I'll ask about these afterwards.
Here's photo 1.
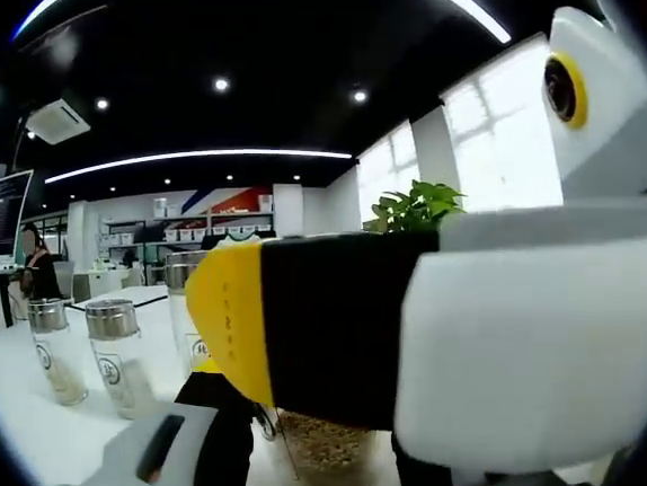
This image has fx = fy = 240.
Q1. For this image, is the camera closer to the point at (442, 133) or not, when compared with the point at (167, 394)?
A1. No.

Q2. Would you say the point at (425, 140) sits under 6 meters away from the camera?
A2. Yes.

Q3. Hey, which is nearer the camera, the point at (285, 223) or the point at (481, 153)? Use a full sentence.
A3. In the depth comparison of the point at (285, 223) and the point at (481, 153), the closer one is the point at (481, 153).

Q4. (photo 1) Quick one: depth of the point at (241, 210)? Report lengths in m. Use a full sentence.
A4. The point at (241, 210) is at a depth of 5.00 meters.

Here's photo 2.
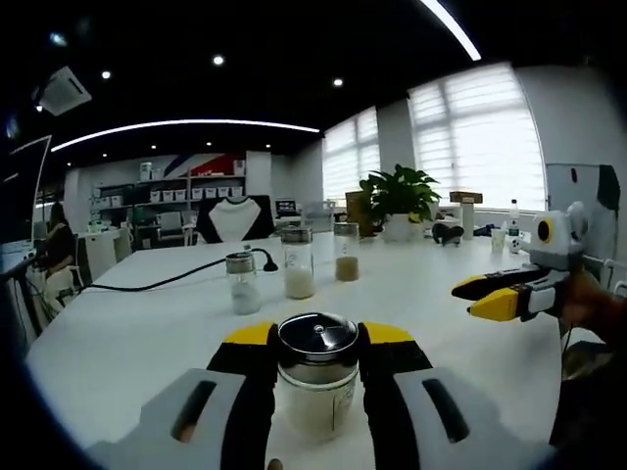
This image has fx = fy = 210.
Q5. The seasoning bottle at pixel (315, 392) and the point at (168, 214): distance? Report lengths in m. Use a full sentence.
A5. The distance from the seasoning bottle at pixel (315, 392) to the point at (168, 214) is 4.61 meters.

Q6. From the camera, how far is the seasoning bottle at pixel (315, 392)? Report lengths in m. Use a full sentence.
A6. The z-distance from the camera to the seasoning bottle at pixel (315, 392) is 0.09 meters.

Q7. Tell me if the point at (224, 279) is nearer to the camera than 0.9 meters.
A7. Yes.

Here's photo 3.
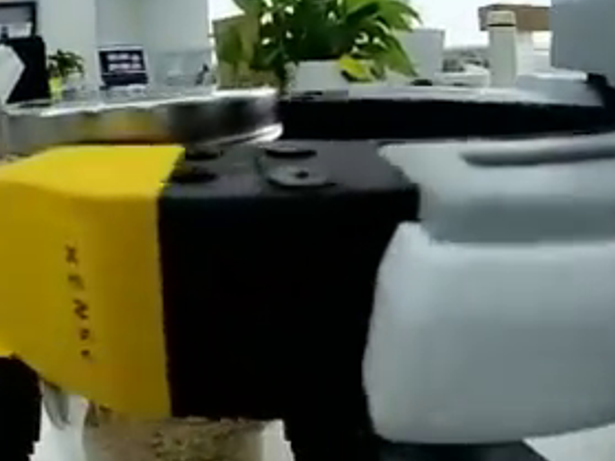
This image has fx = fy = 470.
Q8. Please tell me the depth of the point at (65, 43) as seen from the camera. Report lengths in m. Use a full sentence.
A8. Along the camera's viewing axis, the point at (65, 43) is 4.22 meters out.

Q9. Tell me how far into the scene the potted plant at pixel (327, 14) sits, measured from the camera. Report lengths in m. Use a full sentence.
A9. From where the picture was taken, the potted plant at pixel (327, 14) is about 0.79 meters away.

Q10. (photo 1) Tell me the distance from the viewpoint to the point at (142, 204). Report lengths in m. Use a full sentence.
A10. The camera is separated from the point at (142, 204) by 4.28 meters.

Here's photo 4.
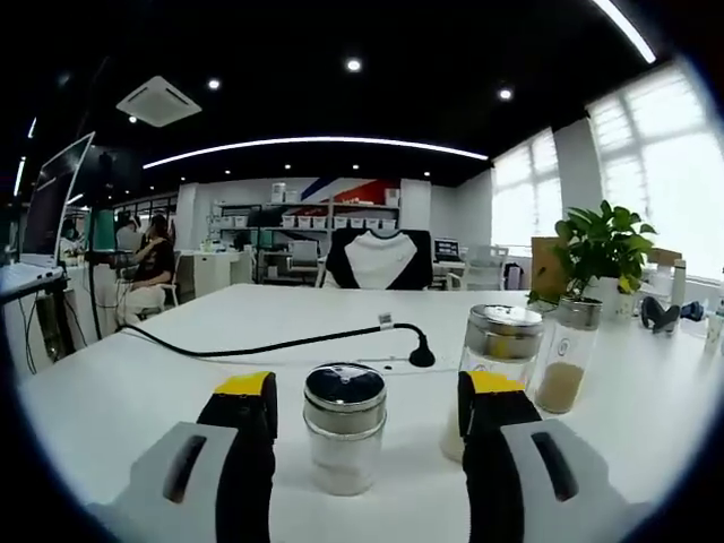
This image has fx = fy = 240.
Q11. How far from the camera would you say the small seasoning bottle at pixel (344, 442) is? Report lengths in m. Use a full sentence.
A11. The camera sees the small seasoning bottle at pixel (344, 442) at a depth of 0.10 meters.

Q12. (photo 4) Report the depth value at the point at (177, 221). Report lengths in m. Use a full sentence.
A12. From the look of it, the point at (177, 221) is 4.14 meters from the camera.

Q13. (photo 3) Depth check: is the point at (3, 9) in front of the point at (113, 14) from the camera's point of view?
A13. Yes.

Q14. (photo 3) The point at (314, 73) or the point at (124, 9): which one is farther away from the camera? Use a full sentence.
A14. Of the point at (314, 73) and the point at (124, 9), the one with the larger depth is the point at (124, 9).

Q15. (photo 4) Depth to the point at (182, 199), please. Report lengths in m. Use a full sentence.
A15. The point at (182, 199) appears at a camera distance of 4.18 meters.

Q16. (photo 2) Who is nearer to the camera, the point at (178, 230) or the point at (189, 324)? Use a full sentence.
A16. Between the point at (178, 230) and the point at (189, 324), the one closer to the camera is the point at (189, 324).

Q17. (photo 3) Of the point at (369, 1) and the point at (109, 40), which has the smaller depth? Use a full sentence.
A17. For the point at (369, 1) versus the point at (109, 40), closer to the camera is the point at (369, 1).

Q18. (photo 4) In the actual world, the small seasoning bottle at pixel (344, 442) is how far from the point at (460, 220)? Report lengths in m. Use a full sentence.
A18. distance from the small seasoning bottle at pixel (344, 442) to the point at (460, 220) is roughly 5.57 meters

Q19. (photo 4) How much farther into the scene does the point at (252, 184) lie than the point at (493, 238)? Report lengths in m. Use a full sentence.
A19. The camera's distance to the point at (252, 184) is greater than its distance to the point at (493, 238) by 1.04 meters.

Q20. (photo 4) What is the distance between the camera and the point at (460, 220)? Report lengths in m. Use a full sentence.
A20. In camera coordinates, the point at (460, 220) has a depth of 5.10 meters.

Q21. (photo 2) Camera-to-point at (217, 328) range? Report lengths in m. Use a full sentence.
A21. The point at (217, 328) appears at a camera distance of 0.23 meters.

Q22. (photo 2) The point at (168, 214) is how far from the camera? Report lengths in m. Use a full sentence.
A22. The point at (168, 214) has a depth from the camera of 3.41 meters.

